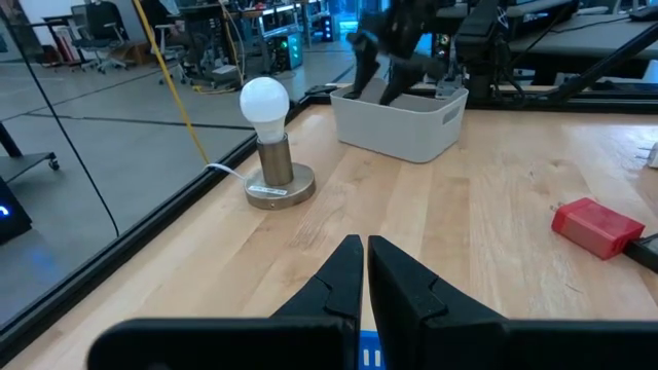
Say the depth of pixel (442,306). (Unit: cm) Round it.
About 6 centimeters
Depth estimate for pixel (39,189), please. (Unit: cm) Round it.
About 226 centimeters
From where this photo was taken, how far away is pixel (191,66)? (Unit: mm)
About 4159 millimeters
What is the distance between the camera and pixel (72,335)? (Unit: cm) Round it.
About 29 centimeters
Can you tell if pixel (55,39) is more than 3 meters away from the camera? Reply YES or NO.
YES
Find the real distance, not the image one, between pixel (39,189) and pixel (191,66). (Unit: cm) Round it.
About 246 centimeters
